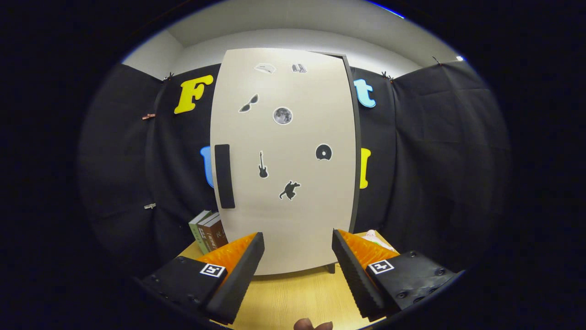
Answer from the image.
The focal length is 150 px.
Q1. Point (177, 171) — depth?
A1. The depth is 663 mm.

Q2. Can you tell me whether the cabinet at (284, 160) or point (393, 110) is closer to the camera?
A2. The cabinet at (284, 160) sits closer.

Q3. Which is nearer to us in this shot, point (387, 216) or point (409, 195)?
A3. Point (409, 195) is closer to the camera.

